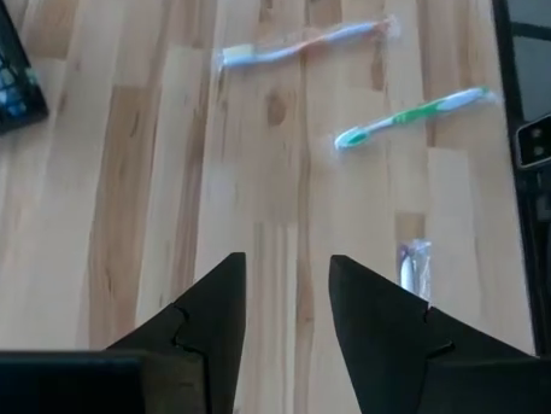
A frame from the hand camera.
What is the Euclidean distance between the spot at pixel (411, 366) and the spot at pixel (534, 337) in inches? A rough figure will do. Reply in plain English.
The spot at pixel (411, 366) and the spot at pixel (534, 337) sit about 15 inches from each other.
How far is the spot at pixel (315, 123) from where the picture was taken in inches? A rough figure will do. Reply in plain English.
From where the picture was taken, the spot at pixel (315, 123) is about 15 inches away.
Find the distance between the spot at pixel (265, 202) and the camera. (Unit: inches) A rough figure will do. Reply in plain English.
Measured from the camera, the spot at pixel (265, 202) is 14 inches away.
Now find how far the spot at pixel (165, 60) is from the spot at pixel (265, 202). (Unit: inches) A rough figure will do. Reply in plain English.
A string stretched from the spot at pixel (265, 202) to the spot at pixel (165, 60) would measure 7 inches.
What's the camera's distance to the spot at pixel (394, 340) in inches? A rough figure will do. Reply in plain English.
Seen from the camera, the spot at pixel (394, 340) lies at a depth of 3 inches.
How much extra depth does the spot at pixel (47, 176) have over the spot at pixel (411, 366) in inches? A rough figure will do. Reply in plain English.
The spot at pixel (47, 176) sits deeper in the scene than the spot at pixel (411, 366), by 10 inches.
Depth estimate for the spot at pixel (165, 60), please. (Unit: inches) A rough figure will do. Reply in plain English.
The scene depth at the spot at pixel (165, 60) is 14 inches.
